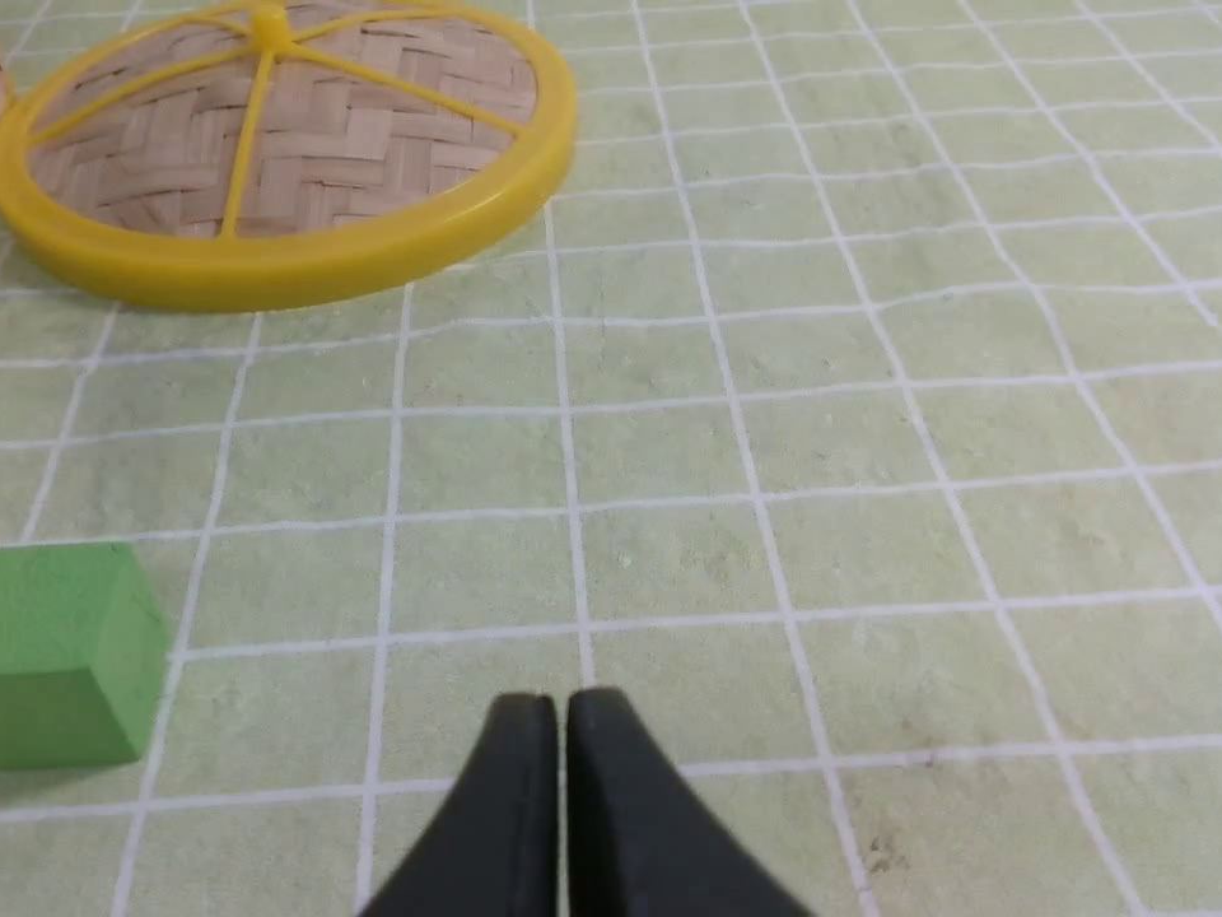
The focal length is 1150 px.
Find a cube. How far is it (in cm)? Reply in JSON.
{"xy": [52, 651], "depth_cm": 23.3}
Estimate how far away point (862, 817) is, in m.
0.234
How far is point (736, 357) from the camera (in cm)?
34.4
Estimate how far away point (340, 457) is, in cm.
32.3
